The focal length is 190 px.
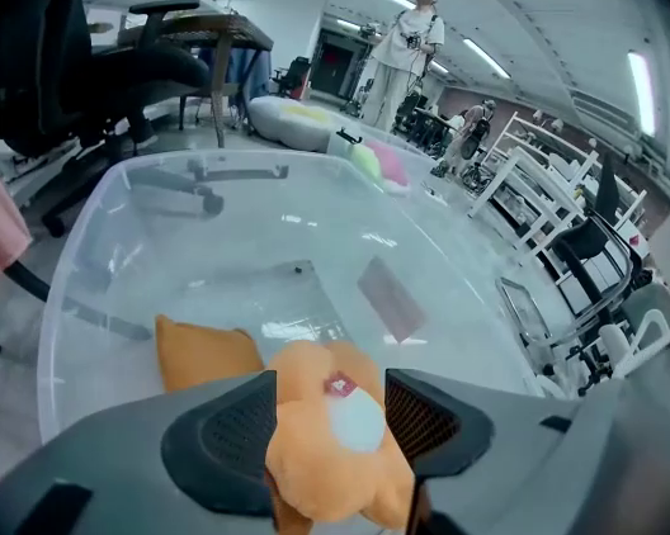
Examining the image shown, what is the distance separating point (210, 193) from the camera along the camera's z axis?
294 millimetres

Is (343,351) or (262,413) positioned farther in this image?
(343,351)

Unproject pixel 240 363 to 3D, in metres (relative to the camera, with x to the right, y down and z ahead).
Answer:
(-0.135, 0.136, 0.238)

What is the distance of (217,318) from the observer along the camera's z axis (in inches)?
14.17

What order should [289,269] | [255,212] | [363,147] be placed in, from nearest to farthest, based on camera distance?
[255,212], [289,269], [363,147]

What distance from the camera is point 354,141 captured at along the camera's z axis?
2.734 ft

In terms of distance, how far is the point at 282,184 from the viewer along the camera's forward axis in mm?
361

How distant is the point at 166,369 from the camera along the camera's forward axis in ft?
0.554

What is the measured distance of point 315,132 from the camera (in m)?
1.044

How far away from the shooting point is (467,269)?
0.903 meters

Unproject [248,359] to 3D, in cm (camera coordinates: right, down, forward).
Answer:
(-13.3, 14.0, 25.7)

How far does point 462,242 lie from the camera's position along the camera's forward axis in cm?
111.3

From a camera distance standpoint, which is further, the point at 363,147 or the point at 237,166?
the point at 363,147

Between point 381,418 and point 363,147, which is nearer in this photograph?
point 381,418

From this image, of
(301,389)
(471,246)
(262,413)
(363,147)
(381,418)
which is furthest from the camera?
(471,246)

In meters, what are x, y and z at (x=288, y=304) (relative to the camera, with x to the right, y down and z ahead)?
(-0.111, 0.089, 0.443)

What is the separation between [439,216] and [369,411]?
1351mm

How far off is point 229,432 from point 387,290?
0.322 metres

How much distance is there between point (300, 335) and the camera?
0.405m

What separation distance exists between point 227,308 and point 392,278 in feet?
1.146

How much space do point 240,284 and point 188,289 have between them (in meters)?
0.123

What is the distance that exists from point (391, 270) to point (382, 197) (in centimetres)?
13.3

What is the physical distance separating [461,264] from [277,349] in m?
0.969
